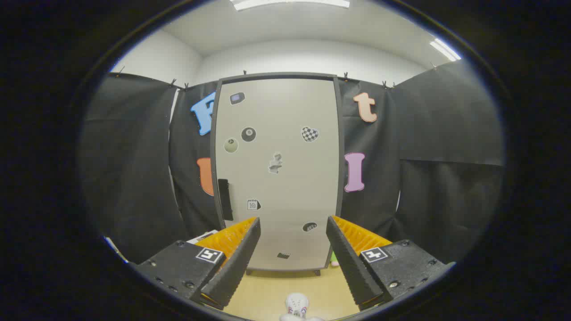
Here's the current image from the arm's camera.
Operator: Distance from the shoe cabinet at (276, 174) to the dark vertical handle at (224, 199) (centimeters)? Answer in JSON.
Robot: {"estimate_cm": 18.5}
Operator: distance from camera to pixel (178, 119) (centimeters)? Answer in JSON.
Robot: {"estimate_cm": 93.6}
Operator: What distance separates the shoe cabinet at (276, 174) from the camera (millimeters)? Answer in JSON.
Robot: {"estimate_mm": 398}
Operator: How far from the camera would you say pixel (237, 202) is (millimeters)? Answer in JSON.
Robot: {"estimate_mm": 409}
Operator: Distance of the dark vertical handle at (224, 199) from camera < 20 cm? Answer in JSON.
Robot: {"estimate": false}
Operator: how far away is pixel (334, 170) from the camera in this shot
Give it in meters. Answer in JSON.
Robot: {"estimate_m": 0.393}
